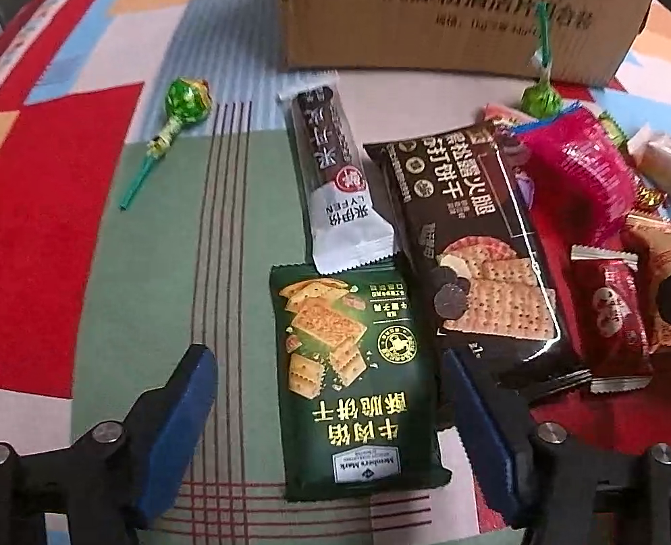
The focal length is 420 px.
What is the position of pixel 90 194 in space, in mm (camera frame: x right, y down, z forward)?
(-119, -36, 174)

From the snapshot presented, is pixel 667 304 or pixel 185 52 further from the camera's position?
pixel 185 52

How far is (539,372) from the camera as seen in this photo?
0.130m

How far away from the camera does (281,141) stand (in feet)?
0.628

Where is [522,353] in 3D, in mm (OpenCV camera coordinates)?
(64, 28, 130)

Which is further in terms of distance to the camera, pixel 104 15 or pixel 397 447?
pixel 104 15

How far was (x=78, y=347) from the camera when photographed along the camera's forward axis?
0.140m

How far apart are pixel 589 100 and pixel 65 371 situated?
332 millimetres

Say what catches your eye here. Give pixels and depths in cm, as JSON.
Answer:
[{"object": "long black biscuit packet", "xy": [476, 245], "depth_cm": 14.6}, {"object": "desk", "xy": [17, 258], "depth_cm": 15.5}, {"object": "flat dark green cracker packet", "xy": [353, 380], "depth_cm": 13.1}, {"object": "green stick", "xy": [174, 117], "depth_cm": 18.3}, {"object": "long black-and-white wafer bar", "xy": [333, 177], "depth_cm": 16.4}]

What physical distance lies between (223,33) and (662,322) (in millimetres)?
299

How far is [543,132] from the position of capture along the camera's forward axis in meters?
0.164

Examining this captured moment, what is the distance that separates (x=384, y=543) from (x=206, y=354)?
85 mm

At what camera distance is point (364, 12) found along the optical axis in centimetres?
18.1

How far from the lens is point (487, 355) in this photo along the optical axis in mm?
131

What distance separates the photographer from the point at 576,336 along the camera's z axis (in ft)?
0.493

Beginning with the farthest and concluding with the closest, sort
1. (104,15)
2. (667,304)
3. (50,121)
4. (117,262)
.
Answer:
(104,15) → (50,121) → (117,262) → (667,304)

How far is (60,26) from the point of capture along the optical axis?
10.02 inches

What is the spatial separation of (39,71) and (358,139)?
0.248 meters
